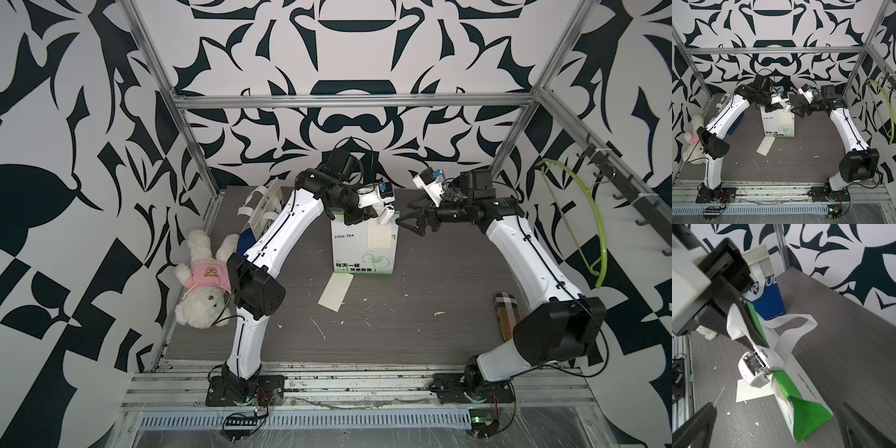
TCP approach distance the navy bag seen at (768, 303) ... 42.6 centimetres
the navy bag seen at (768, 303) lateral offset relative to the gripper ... 5.0 centimetres to the left
